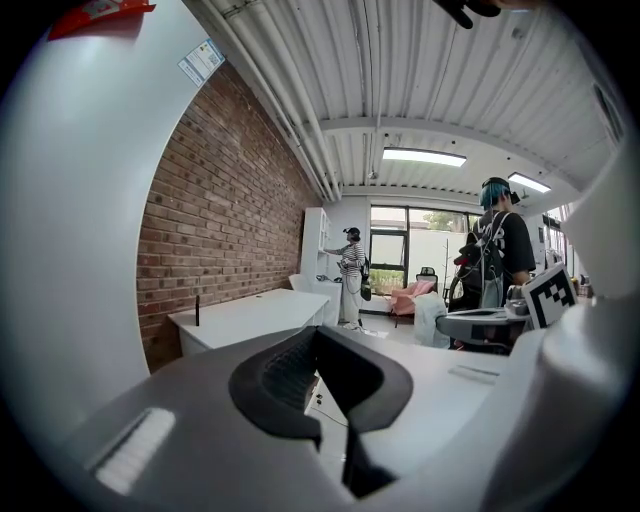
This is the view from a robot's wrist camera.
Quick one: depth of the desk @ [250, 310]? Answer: Close to 3.0 feet.
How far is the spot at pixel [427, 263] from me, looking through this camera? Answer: I'd say 10.6 feet.
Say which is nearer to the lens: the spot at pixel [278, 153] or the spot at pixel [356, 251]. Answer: Should be the spot at pixel [278, 153].
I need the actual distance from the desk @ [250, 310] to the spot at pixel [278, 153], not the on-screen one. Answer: Around 5.3 feet.
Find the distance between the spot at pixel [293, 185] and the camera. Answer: Maybe 6.4 feet.
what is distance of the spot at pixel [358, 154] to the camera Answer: It's 7.4 feet away.
